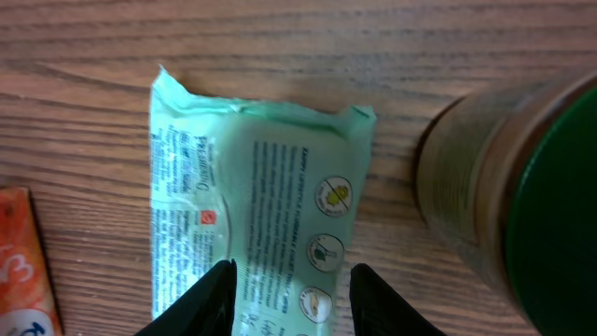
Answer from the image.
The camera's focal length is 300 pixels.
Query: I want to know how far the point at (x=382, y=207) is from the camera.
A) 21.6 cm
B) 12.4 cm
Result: B)
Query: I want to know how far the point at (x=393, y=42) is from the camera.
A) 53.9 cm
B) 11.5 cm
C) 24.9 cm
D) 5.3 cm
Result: B)
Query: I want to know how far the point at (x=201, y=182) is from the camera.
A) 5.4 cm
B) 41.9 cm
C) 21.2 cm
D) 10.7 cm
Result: D)
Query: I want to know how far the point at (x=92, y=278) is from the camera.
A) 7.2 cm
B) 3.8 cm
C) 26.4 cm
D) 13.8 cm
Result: D)
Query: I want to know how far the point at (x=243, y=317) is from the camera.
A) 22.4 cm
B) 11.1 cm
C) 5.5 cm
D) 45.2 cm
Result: B)
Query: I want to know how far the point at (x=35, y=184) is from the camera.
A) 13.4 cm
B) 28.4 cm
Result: A)
